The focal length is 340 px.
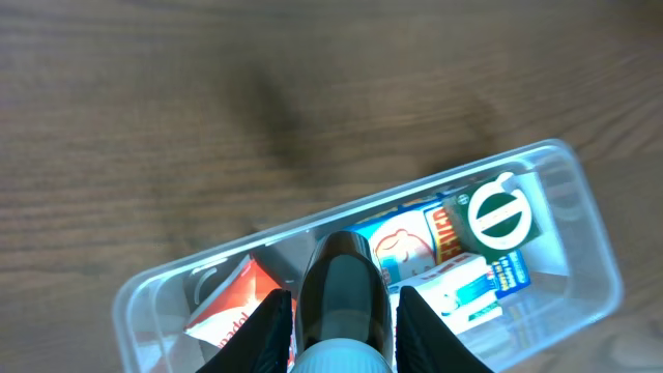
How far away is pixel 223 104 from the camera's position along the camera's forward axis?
0.975ft

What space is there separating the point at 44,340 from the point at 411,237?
0.29 meters

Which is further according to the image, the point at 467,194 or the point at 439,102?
the point at 439,102

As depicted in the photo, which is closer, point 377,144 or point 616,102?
point 377,144

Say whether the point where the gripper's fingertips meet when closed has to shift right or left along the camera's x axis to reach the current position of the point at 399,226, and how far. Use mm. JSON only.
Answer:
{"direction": "right", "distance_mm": 54}

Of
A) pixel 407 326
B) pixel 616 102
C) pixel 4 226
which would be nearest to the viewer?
pixel 407 326

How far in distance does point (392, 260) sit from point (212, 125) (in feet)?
0.63

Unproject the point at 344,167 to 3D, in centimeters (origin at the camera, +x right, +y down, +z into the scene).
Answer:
(0.9, -1.8, 31.4)

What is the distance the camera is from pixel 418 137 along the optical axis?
1.095 feet

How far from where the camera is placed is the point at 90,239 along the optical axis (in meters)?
0.26

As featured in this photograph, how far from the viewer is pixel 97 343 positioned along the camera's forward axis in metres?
0.26

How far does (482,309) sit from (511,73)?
259 mm

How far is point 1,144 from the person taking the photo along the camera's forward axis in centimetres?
25.7

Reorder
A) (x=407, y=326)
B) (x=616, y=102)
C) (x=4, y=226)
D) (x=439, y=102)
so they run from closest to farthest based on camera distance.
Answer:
(x=407, y=326)
(x=4, y=226)
(x=439, y=102)
(x=616, y=102)

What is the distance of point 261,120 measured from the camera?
30.3 centimetres

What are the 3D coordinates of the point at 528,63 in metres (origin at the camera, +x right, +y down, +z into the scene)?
(0.218, -0.138, 0.374)

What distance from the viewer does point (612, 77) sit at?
0.40 metres

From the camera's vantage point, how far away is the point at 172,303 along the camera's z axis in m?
0.27

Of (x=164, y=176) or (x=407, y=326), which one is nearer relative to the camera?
(x=407, y=326)

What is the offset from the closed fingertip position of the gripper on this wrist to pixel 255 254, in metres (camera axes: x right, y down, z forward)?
(-0.065, 0.022, 0.183)

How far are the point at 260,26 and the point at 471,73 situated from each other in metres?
0.22

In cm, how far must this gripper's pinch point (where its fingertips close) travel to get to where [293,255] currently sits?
19.8

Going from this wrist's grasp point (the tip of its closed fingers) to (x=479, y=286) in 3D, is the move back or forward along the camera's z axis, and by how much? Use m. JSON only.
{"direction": "forward", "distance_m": 0.163}

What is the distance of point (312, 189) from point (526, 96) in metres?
0.26

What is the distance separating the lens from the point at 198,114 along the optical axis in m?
0.29

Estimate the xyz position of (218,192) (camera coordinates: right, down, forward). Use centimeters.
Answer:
(-9.9, 0.5, 28.7)

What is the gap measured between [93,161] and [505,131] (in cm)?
38.8
